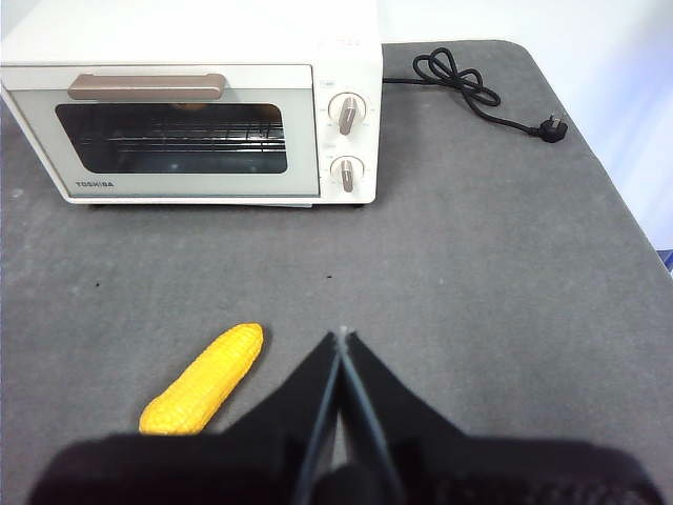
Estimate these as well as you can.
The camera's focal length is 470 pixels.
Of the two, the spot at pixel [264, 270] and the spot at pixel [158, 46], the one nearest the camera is the spot at pixel [158, 46].
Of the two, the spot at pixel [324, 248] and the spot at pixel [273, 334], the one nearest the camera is the spot at pixel [273, 334].
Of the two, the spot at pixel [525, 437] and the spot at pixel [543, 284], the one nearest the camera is the spot at pixel [525, 437].
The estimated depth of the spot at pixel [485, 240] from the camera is 55.5cm.
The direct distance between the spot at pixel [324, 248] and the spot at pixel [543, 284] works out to 24.3cm.
